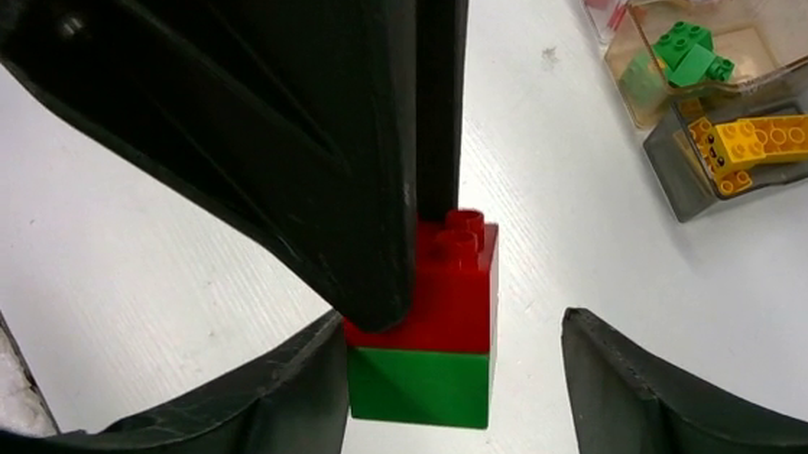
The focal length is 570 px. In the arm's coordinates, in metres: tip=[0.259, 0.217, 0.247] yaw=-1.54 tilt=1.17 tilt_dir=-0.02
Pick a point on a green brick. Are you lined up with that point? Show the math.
Green brick: pixel (419, 386)
Going straight down, the gripper lands at: (457, 318)
Error right in the picture ≈ -0.011 m
Error up in the picture ≈ -0.019 m
Picture right, in the arm's axes = (cos(yaw), sin(yaw)) = (cos(-1.54), sin(-1.54)) = (0.031, -1.000)
Picture up, in the arm's axes = (-sin(yaw), cos(yaw)) = (1.000, 0.031)
Move = error right × picture right + error up × picture up = -0.011 × (0.031, -1.000) + (-0.019) × (1.000, 0.031) = (-0.019, 0.010) m
Goal = tip + move = (0.259, 0.217) + (-0.019, 0.010) = (0.240, 0.227) m
Length of the move = √((-0.019)² + 0.010²) = 0.021 m
Lined up (within 0.02 m)? 0.021 ≥ 0.02, so no
